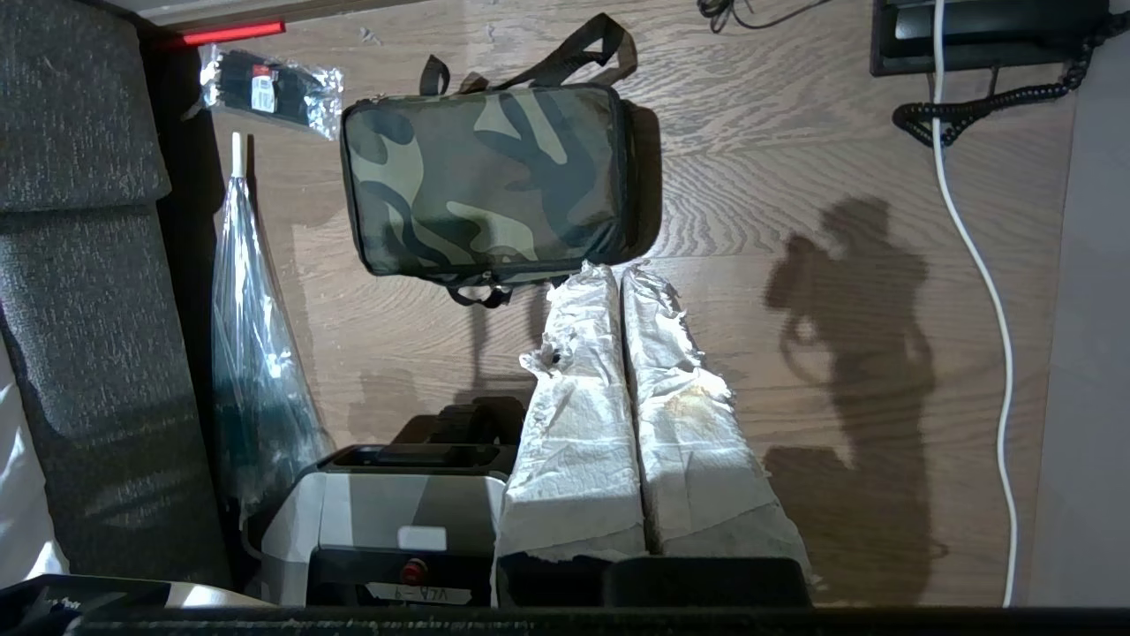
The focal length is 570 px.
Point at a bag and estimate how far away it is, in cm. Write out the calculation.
Location: (488, 169)
Edge pixels: (349, 210), (631, 139)
Size in the image = √((631 − 349)² + (210 − 139)²) = 291 px
True size ≈ 33.4 cm
Depth = focal length × true size ÷ size in the image = 570 × 33.4 ÷ 291 = 65.4 cm
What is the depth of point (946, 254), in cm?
70.1
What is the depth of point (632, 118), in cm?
74.5
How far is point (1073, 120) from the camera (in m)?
0.64
